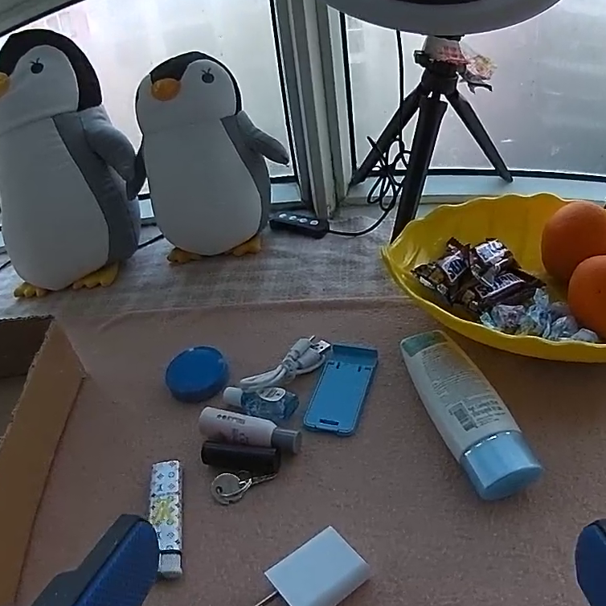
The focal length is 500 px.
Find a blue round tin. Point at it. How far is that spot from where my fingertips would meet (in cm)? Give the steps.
Where the fingertips would meet: pixel (369, 513), depth: about 12.9 cm
Blue round tin: pixel (196, 372), depth: about 36.5 cm
Forward = object depth - fingertip depth = 36.5 - 12.9 = 23.6 cm
Right of the fingertips: about -13.0 cm
Down from the fingertips: about -4.0 cm
Total distance = sqrt(forward^2 + right^2 + down^2) = sqrt(23.6^2 + (-13.0)^2 + (-4.0)^2) = 27.2 cm
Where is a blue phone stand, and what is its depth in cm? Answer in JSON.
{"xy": [341, 388], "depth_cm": 35.5}
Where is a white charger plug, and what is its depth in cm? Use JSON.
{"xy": [319, 575], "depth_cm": 24.4}
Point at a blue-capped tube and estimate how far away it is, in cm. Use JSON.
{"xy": [468, 415], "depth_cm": 30.2}
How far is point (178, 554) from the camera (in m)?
0.270
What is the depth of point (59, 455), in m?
0.330
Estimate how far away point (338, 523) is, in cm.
28.8
